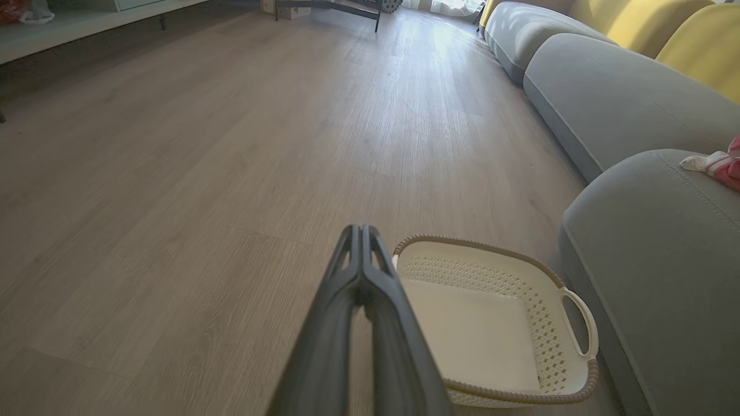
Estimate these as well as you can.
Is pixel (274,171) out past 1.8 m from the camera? no
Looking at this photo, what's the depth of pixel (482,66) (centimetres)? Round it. 197 cm
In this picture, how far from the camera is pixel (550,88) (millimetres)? 1292 mm
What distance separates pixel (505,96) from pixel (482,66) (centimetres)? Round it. 51 cm
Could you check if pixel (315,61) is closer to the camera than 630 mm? no
